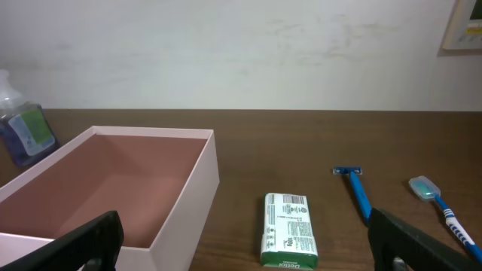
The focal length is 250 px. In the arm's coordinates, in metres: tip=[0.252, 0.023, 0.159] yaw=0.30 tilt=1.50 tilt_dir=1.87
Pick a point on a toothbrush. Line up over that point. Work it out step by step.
Toothbrush: pixel (425, 189)
Where the gripper would land: below the image
Error right in the image ≈ 0.246 m
Error up in the image ≈ 0.189 m
Image right, in the arm's axes = (cos(yaw), sin(yaw)) = (cos(0.30), sin(0.30)) = (0.955, 0.296)
Image up, in the arm's axes = (-sin(yaw), cos(yaw)) = (-0.296, 0.955)
Move = error right * image right + error up * image up = 0.246 * (0.955, 0.296) + 0.189 * (-0.296, 0.955) = (0.179, 0.253) m
New position = tip + move = (0.252, 0.023) + (0.179, 0.253) = (0.431, 0.276) m
Distance to move = sqrt(0.179^2 + 0.253^2) = 0.310 m
Already lined up (within 0.02 m)? 0.310 >= 0.02, so no
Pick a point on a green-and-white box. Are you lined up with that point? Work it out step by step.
Green-and-white box: pixel (288, 245)
Where the gripper would land: below the image
Error right in the image ≈ 0.044 m
Error up in the image ≈ 0.097 m
Image right, in the arm's axes = (cos(yaw), sin(yaw)) = (cos(0.30), sin(0.30)) = (0.955, 0.296)
Image up, in the arm's axes = (-sin(yaw), cos(yaw)) = (-0.296, 0.955)
Move = error right * image right + error up * image up = 0.044 * (0.955, 0.296) + 0.097 * (-0.296, 0.955) = (0.013, 0.106) m
New position = tip + move = (0.252, 0.023) + (0.013, 0.106) = (0.265, 0.129) m
Distance to move = sqrt(0.013^2 + 0.106^2) = 0.107 m
Lined up (within 0.02 m)? 0.107 >= 0.02, so no
